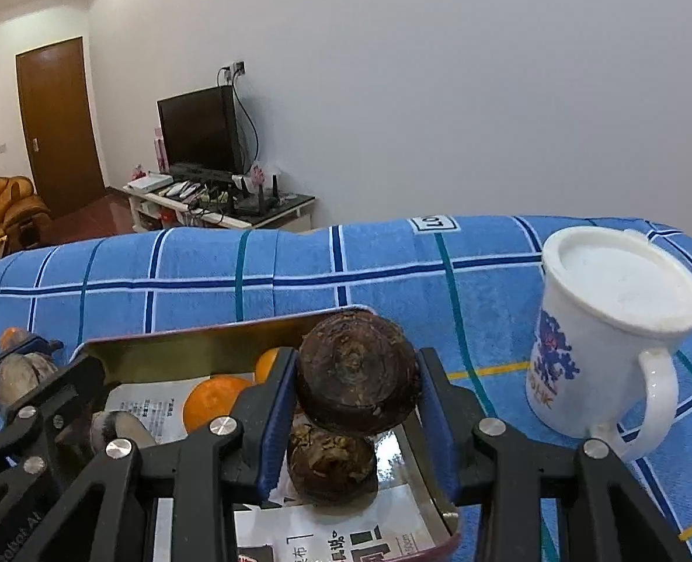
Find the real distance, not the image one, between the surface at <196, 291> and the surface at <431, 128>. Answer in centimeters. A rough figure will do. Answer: 105
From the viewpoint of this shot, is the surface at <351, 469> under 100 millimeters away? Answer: No.
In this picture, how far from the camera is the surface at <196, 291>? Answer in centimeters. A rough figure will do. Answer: 26
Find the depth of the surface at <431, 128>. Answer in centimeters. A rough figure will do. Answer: 109
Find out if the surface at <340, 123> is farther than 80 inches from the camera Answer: No.
